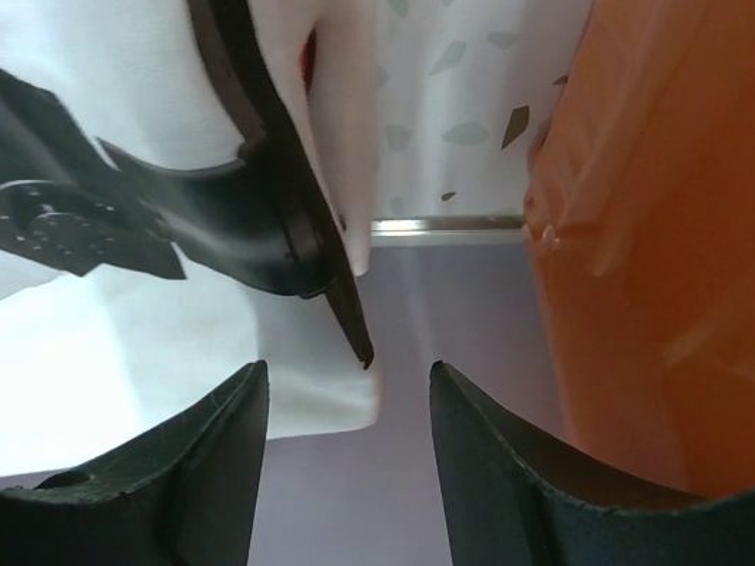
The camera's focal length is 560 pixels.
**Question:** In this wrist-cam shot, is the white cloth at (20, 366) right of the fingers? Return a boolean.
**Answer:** False

